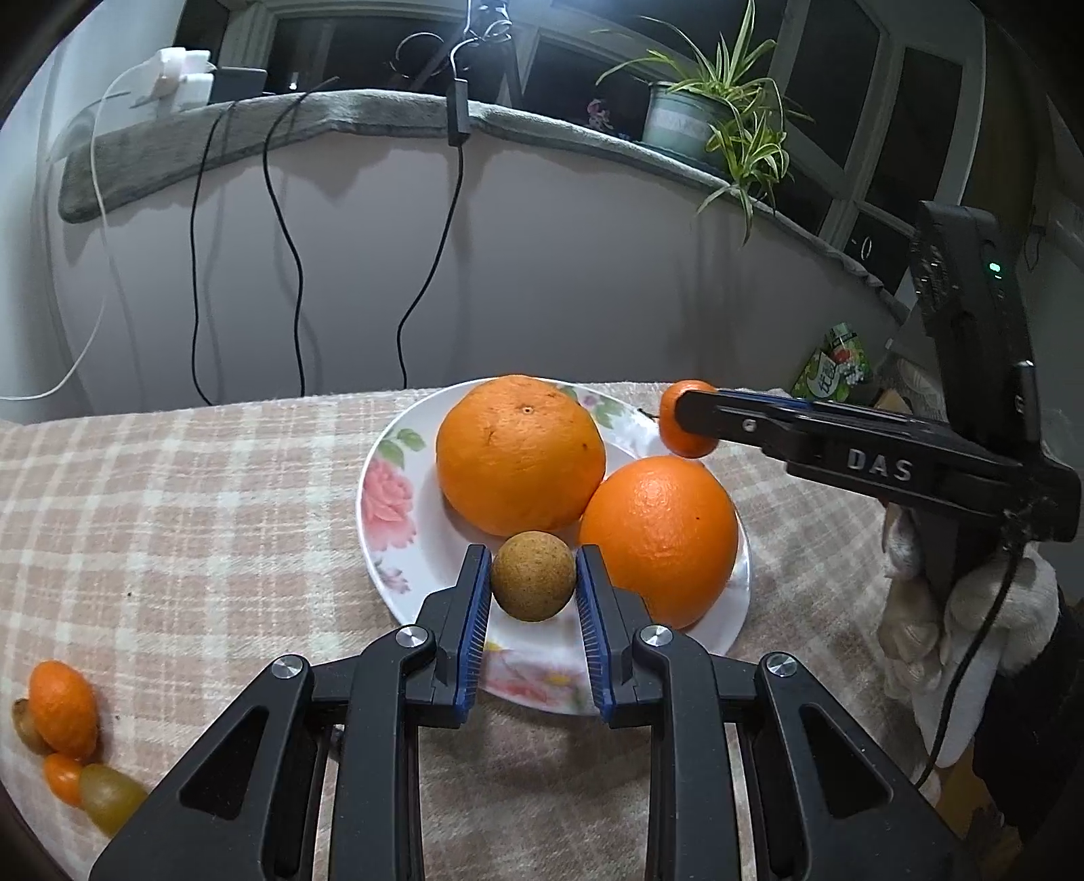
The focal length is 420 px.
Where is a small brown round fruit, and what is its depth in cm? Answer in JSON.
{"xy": [532, 575], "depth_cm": 10.4}
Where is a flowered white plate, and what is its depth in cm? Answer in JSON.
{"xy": [385, 501], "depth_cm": 15.9}
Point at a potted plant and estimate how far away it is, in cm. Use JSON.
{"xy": [704, 116], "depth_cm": 35.9}
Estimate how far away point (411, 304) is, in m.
0.398
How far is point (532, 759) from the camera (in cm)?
12.1
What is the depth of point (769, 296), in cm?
55.0
